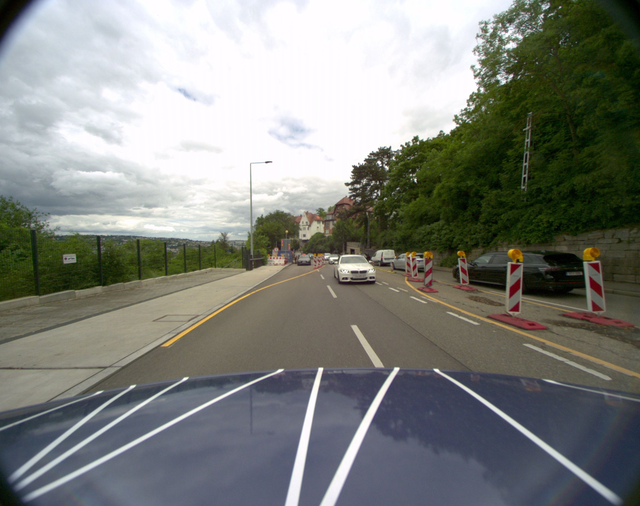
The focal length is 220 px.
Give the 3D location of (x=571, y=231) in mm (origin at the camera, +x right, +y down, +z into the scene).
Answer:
(10984, -1040, 9862)

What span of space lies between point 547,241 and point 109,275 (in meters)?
19.8

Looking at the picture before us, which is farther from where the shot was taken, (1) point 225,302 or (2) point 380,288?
(2) point 380,288

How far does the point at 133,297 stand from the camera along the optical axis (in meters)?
8.52

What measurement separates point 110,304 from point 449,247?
69.3 ft

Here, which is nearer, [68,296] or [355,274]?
[68,296]

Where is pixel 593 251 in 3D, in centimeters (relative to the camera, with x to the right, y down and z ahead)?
(1104, -15, 910)

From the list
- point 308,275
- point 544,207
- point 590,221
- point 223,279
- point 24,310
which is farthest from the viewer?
point 308,275

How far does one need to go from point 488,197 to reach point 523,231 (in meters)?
4.16

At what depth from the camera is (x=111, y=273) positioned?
30.7 ft

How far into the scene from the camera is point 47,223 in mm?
14864

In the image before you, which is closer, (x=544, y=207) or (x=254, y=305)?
(x=254, y=305)

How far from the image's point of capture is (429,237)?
20871mm

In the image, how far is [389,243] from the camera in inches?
1221

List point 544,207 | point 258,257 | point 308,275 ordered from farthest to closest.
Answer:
point 258,257 → point 308,275 → point 544,207

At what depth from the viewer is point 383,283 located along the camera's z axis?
1170 cm

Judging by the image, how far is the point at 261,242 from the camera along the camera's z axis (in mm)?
32404

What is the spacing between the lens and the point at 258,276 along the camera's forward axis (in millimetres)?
16247

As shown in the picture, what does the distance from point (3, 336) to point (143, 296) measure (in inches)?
163

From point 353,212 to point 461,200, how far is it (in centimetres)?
2313

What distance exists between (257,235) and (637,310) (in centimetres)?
3378

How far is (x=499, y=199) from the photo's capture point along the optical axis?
13.5 meters

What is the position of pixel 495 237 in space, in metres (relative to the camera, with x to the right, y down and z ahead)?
(11.72, -1.22, 15.14)
